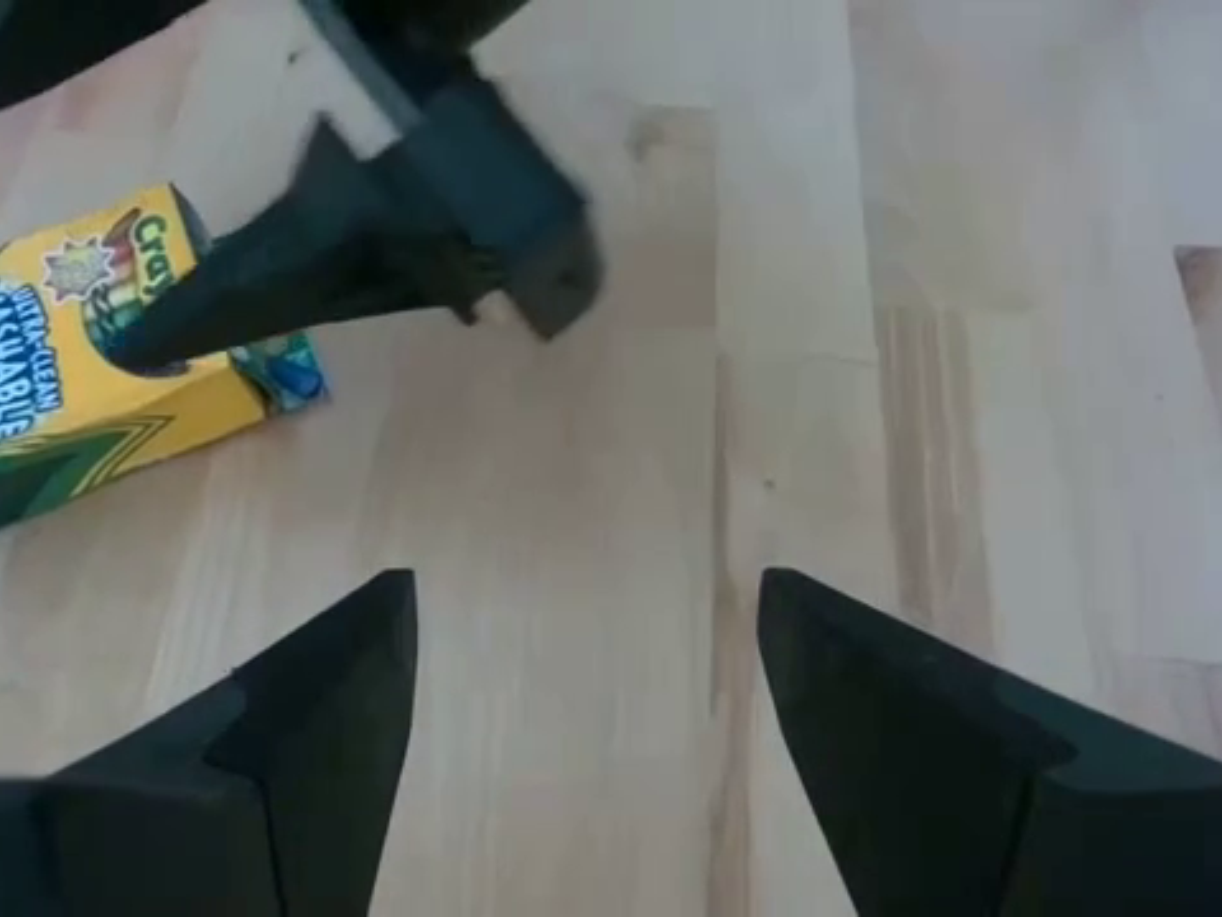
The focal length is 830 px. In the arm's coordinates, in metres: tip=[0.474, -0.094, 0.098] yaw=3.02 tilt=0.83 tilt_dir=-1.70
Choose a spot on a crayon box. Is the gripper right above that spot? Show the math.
Crayon box: pixel (57, 370)
Going straight down, the gripper lands at: (559, 736)
Offset right in the image ≈ -0.130 m
Offset up in the image ≈ 0.088 m
Image right, in the arm's axes = (cos(yaw), sin(yaw)) = (cos(3.02), sin(3.02)) = (-0.993, 0.121)
Image up, in the arm's axes = (-sin(yaw), cos(yaw)) = (-0.121, -0.993)
Move = offset right × image right + offset up × image up = -0.130 × (-0.993, 0.121) + 0.088 × (-0.121, -0.993) = (0.118, -0.103) m
New position = tip + move = (0.474, -0.094) + (0.118, -0.103) = (0.592, -0.197) m
Distance to move = √(0.118² + (-0.103)²) = 0.157 m
Lined up (within 0.02 m)? 0.157 ≥ 0.02, so no
